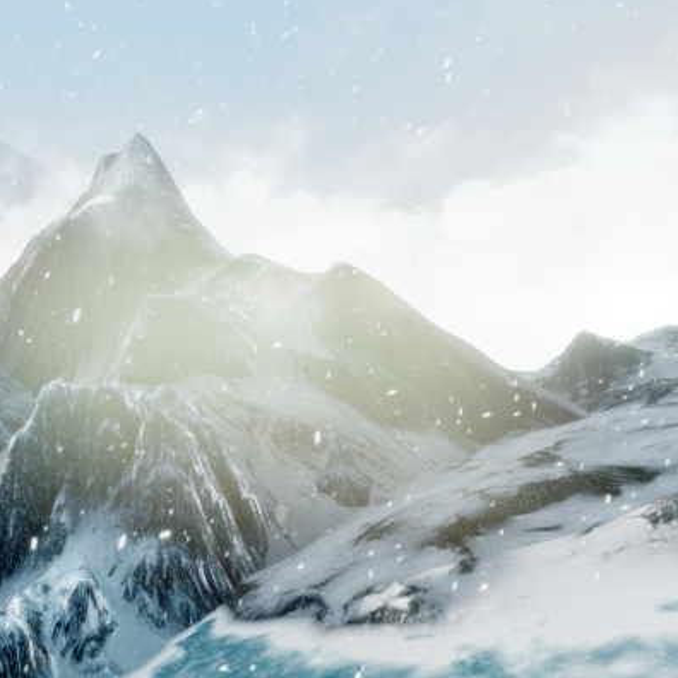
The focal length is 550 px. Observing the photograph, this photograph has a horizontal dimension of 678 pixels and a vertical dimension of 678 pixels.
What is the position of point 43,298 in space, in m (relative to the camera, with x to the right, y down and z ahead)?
(-19.42, -2.75, 36.51)

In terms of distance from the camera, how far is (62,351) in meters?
33.7

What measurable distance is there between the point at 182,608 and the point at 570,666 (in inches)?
304

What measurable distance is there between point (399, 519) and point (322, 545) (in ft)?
8.42

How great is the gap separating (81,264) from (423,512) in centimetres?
3472

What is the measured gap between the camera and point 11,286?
124ft

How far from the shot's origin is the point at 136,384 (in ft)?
70.1

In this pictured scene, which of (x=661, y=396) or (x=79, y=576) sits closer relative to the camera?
(x=79, y=576)

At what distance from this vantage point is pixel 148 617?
1062 cm

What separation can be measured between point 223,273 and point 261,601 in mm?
25401

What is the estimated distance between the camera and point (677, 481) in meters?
10.1

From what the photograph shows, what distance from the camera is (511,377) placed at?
26.1 metres

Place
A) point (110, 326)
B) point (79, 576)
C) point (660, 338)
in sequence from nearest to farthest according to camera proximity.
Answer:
point (79, 576) < point (110, 326) < point (660, 338)

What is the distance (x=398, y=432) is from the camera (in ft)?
65.2

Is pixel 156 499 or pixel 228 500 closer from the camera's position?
pixel 156 499

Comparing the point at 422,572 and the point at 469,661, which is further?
the point at 422,572

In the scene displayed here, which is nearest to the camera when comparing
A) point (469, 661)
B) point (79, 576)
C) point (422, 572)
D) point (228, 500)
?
point (469, 661)

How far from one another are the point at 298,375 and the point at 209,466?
7490 mm

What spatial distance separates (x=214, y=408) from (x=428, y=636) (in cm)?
1373

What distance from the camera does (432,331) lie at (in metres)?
26.2

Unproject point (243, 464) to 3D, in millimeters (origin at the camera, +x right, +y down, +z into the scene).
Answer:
(-2884, 3790, 17206)

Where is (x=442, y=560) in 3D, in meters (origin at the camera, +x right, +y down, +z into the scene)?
(1.71, 3.61, 9.30)

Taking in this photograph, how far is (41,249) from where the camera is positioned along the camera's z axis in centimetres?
3991
